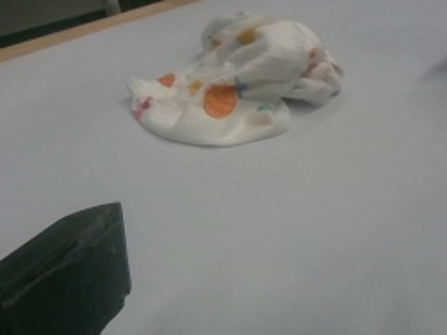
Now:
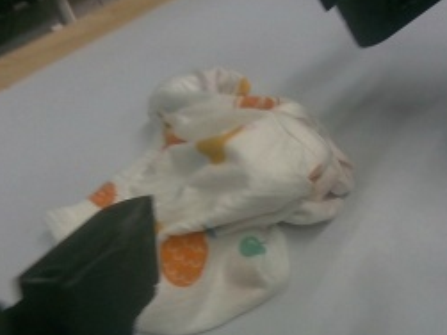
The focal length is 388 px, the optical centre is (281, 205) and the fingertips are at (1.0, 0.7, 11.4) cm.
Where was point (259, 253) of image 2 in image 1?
[270, 110]
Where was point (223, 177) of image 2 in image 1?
[251, 49]
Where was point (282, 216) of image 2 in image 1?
[287, 88]
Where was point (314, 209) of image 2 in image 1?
[309, 83]
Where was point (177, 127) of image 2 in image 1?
[221, 37]
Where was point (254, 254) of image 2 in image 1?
[267, 110]
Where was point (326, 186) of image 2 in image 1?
[320, 74]
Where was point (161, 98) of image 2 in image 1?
[211, 25]
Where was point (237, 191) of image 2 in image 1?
[260, 55]
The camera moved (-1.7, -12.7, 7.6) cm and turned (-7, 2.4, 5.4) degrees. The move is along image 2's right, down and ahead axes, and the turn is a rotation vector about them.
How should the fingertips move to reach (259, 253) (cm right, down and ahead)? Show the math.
Match in image 1: (270, 110)
Lens distortion: small
With the camera's turn undone = (270, 110) rotated by (7, -2.4, -5.4) degrees = (241, 60)
Shift in y = 60 - 253 = -193 px
Pixels from centre = 60 - 205 = -145 px
Depth = (focal length * move down - pixels from centre * move ahead) / shift = (388 * (-12.7) - (-145) * 7.6) / (-193) = (-4927.6 - (-1102)) / (-193) = -3825.6 / (-193) = 19.8 cm
Right of the camera = (x - centre x) * depth / focal length = (259 - 281) * 19.8 / 388 = -1.1 cm
Down from the camera = (y - centre y) * depth / focal length = (253 - 205) * 19.8 / 388 = 2.4 cm
Offset = (right, down, depth) - fingertips = (-1.1, 2.4, 19.8) - (1.0, 0.7, 11.4) = (-2.1, 1.7, 8.4) cm
Between the fingers? no
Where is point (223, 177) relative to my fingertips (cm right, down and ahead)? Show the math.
Match in image 1: (251, 49)
Lens distortion: small
With the camera's turn undone = (251, 49) rotated by (7, -2.4, -5.4) degrees = (214, -5)
Shift in y = -5 - 177 = -182 px
Pixels from centre = -5 - 205 = -210 px
Depth = (focal length * move down - pixels from centre * move ahead) / shift = (388 * (-12.7) - (-210) * 7.6) / (-182) = (-4927.6 - (-1596)) / (-182) = -3331.6 / (-182) = 18.3 cm
Right of the camera = (x - centre x) * depth / focal length = (223 - 281) * 18.3 / 388 = -2.7 cm
Down from the camera = (y - centre y) * depth / focal length = (177 - 205) * 18.3 / 388 = -1.3 cm
Offset = (right, down, depth) - fingertips = (-2.7, -1.3, 18.3) - (1.0, 0.7, 11.4) = (-3.7, -2.0, 6.9) cm
Between the fingers? no
